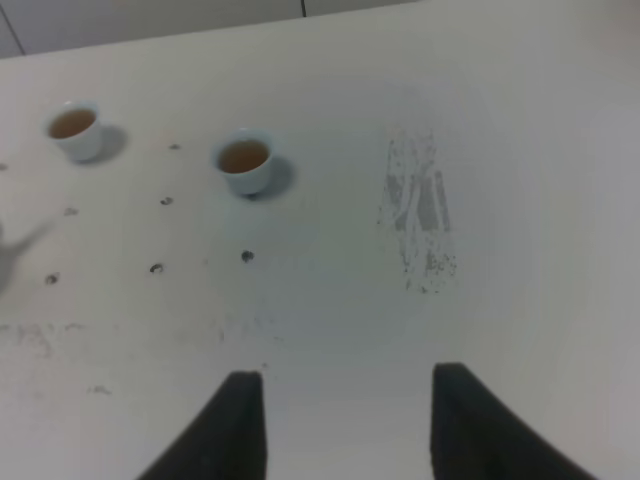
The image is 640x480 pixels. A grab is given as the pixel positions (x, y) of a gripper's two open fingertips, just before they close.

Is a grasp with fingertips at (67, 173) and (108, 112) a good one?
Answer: Yes

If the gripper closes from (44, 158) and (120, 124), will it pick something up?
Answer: Yes

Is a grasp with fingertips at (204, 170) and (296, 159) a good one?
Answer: Yes

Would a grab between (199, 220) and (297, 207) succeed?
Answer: No

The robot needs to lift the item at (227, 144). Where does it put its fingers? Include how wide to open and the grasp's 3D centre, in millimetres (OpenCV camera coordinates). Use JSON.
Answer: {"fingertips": [[205, 187], [291, 163]], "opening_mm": 76, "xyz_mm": [-64, -57, 525]}

